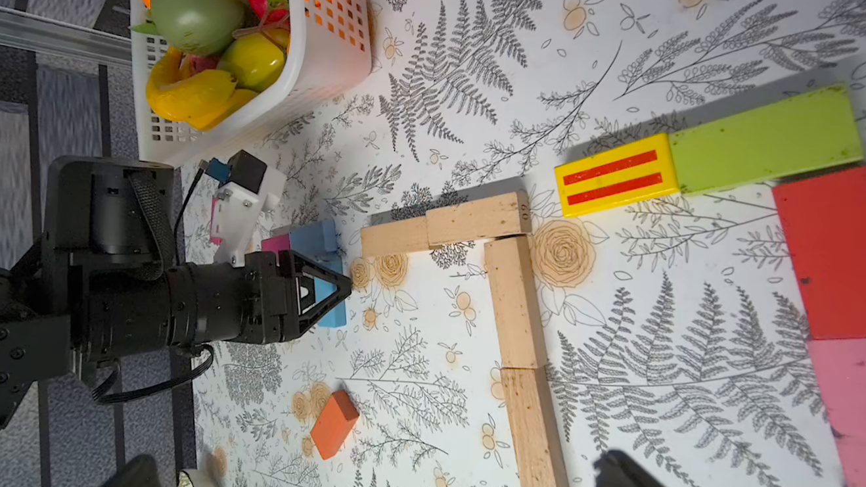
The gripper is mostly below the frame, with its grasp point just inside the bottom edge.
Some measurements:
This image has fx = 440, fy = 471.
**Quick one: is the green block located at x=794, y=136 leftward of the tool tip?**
No

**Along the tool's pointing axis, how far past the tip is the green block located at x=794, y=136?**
11.9 cm in the pointing direction.

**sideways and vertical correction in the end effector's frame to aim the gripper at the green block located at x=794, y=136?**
It's 17.4 cm right and 3.7 cm up in the gripper's frame.

